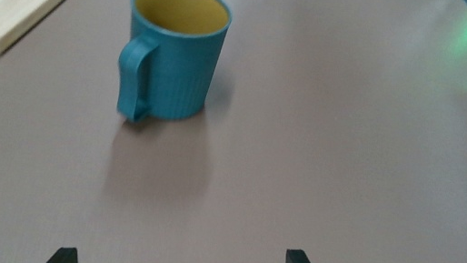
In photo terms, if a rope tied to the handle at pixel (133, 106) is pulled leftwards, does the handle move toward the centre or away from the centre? Away from the centre.
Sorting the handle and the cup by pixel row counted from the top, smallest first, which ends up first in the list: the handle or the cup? The cup.
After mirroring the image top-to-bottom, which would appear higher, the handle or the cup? The handle.
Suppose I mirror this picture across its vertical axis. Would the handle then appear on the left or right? Right.
